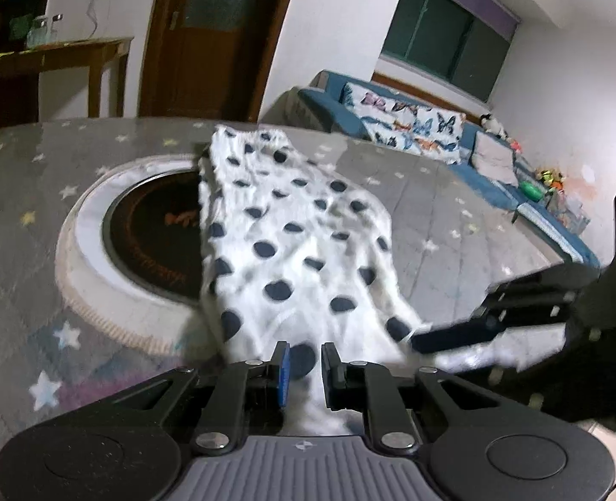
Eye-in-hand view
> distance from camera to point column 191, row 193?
34 centimetres
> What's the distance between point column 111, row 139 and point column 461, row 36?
377 centimetres
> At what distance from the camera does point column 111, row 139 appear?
40 centimetres
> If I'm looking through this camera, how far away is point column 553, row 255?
193 centimetres
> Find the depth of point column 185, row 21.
170 centimetres
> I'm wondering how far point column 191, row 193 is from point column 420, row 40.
342 centimetres
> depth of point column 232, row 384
9 centimetres
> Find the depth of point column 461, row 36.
265 centimetres
